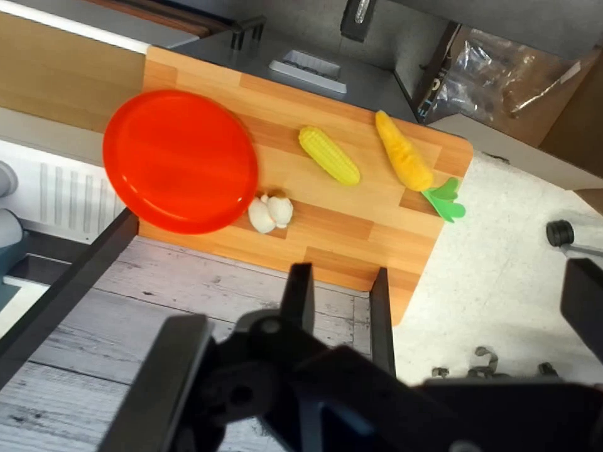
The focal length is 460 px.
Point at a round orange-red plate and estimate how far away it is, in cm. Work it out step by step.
Position in the image: (179, 157)
Endpoints: (103, 161), (256, 161)
Size in the image = 256 - 103 = 153 px
Physical size ≈ 17.8 cm
Depth = focal length * physical size / size in the image = 460 * 17.8 / 153 = 53.5 cm
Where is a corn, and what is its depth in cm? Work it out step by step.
Position in the image: (325, 151)
Endpoints: (301, 129), (357, 183)
Size in the image = sqrt((357 - 301)^2 + (183 - 129)^2) = 78 px
Physical size ≈ 9.1 cm
Depth = focal length * physical size / size in the image = 460 * 9.1 / 78 = 53.7 cm
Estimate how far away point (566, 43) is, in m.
0.35
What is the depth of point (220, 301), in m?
0.54
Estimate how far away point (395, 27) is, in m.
1.02
